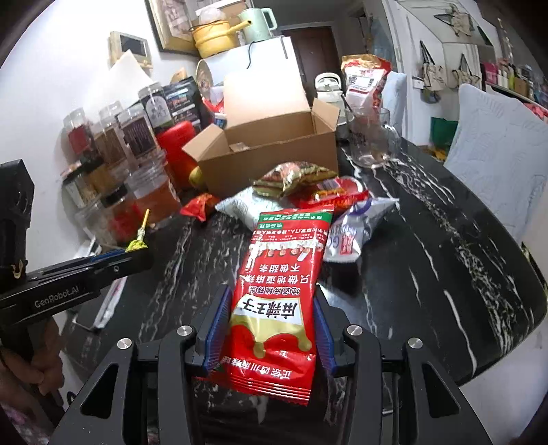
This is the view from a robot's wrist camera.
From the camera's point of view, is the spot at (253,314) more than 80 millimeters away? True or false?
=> True
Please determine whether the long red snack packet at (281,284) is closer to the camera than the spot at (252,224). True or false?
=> True
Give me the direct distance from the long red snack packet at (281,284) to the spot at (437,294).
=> Measured in 3D, the distance from the long red snack packet at (281,284) to the spot at (437,294) is 165 millimeters.
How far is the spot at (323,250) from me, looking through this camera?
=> The distance from the camera to the spot at (323,250) comes out to 124 millimeters.
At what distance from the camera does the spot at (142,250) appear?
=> From the viewpoint of this photo, the spot at (142,250) is 151 millimeters away.
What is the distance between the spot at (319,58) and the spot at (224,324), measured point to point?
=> A straight line from the spot at (319,58) to the spot at (224,324) would be 4230 millimeters long.
